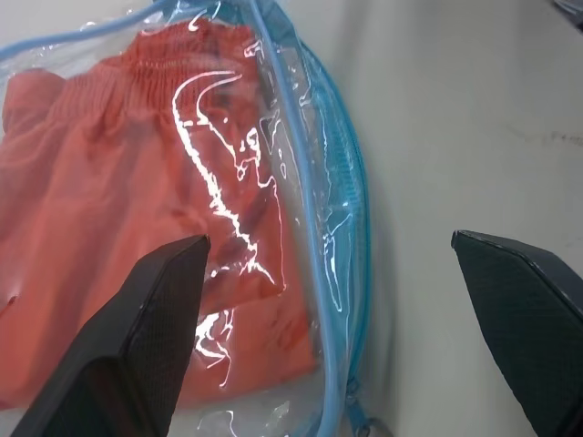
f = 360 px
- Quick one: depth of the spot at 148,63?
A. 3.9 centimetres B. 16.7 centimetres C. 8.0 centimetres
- B
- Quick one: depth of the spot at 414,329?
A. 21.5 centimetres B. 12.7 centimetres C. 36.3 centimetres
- B
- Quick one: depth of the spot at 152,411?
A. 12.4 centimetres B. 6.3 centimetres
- B
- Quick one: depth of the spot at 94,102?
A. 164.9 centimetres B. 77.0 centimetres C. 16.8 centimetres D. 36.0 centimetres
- C
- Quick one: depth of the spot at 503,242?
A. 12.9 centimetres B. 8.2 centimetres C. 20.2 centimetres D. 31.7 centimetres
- B
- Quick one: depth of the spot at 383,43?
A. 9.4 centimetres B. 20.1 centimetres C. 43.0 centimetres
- B
